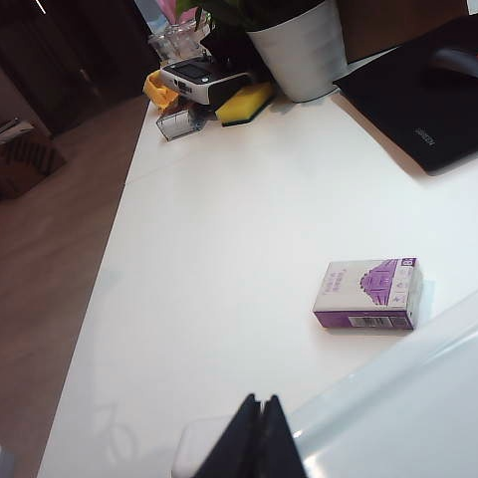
How far is it from the fingertips to the purple-and-white box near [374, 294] (inches)? Number only. Answer: 9.7
